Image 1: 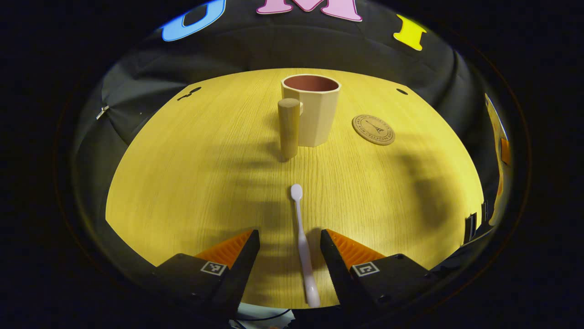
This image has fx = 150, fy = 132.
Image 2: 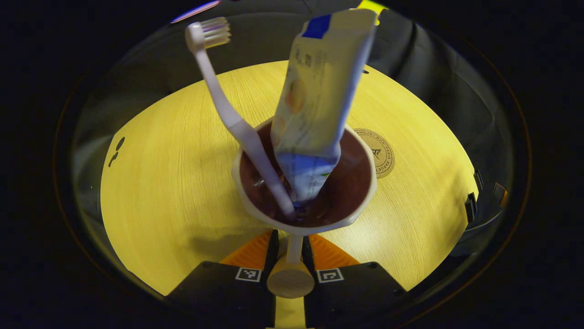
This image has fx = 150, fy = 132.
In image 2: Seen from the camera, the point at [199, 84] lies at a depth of 11.4 inches.
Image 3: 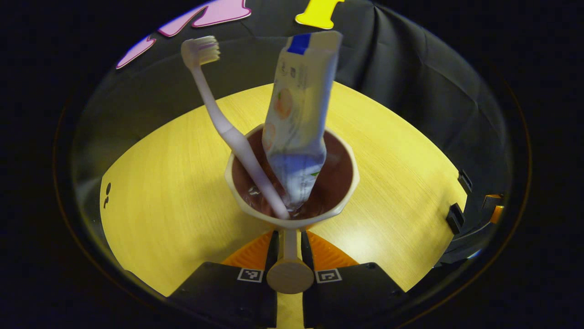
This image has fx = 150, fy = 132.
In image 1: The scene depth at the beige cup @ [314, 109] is 6.0 inches.
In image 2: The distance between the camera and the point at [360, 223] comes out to 5.8 inches.
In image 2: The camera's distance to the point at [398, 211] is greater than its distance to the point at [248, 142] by 3.6 inches.
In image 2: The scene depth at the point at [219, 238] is 5.3 inches.
